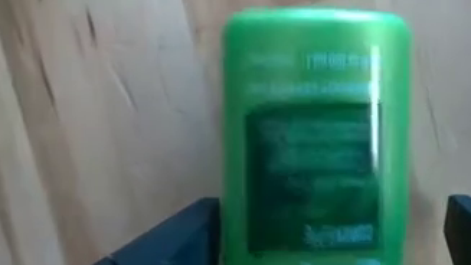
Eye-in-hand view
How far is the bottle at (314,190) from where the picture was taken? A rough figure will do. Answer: 9 centimetres.
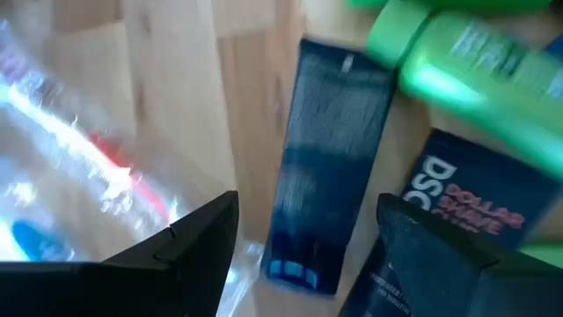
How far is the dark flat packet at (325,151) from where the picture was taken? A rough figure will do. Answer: 10 centimetres.
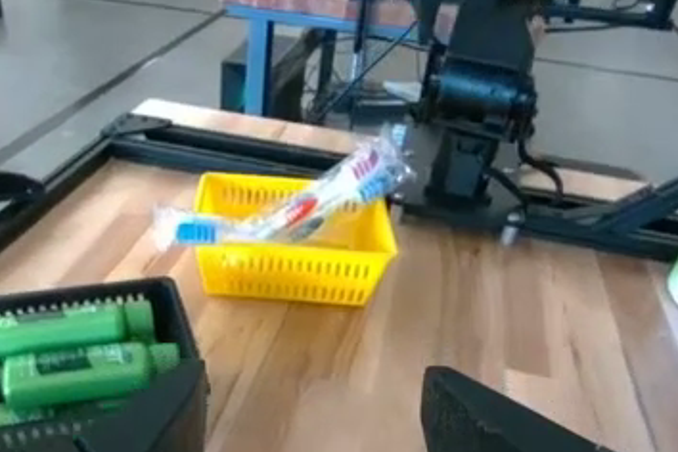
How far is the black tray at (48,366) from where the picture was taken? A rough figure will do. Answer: 34 centimetres.
